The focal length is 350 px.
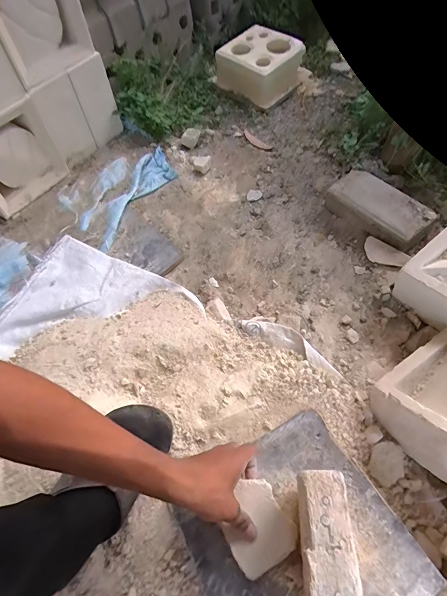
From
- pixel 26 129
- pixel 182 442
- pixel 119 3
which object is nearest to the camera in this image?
pixel 182 442

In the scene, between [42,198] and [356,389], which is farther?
[42,198]

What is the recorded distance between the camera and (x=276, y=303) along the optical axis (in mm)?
688

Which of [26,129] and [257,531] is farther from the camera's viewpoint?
[26,129]

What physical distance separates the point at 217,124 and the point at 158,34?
12.88 inches

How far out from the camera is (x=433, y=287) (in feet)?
1.875

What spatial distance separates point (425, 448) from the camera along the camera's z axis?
0.481 metres

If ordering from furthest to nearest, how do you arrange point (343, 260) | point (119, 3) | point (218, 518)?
point (119, 3), point (343, 260), point (218, 518)

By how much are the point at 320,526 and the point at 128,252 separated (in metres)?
0.625

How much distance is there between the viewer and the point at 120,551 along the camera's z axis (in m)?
0.458

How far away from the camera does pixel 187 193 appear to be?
0.898 meters

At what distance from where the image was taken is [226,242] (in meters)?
0.788

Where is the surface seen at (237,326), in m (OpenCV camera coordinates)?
(0.026, 0.053, 0.643)

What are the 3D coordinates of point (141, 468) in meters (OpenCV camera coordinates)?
(-0.078, 0.162, 0.331)

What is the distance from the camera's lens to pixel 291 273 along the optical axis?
732 mm

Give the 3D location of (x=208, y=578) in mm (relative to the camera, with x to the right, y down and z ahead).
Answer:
(-18, 338, 418)

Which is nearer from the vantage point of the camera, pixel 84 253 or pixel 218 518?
pixel 218 518

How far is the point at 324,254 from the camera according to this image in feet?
2.466

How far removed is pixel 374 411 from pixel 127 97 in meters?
0.995

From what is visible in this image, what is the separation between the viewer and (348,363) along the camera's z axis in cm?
60.7

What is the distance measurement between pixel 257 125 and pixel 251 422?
879 mm

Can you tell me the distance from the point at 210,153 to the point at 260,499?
868 millimetres

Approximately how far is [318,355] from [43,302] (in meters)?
0.545
